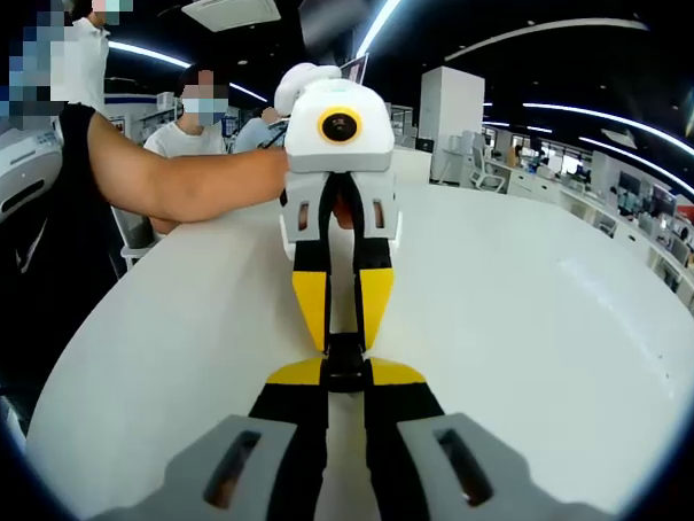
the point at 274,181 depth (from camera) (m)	0.289
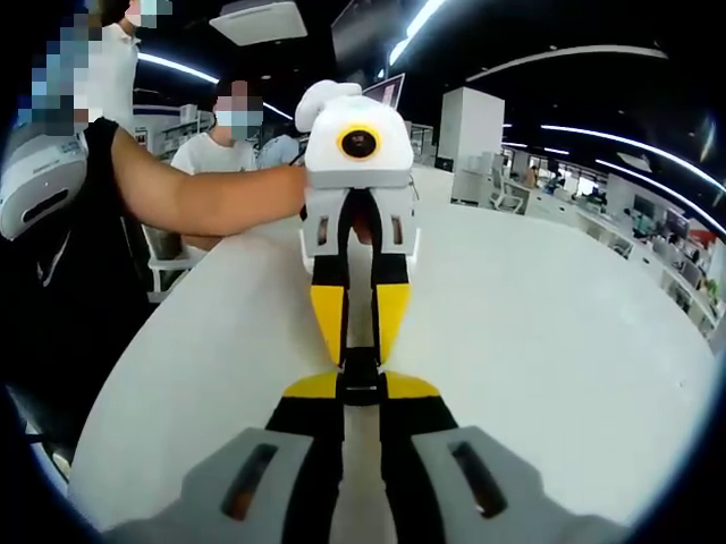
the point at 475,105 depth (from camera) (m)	3.434
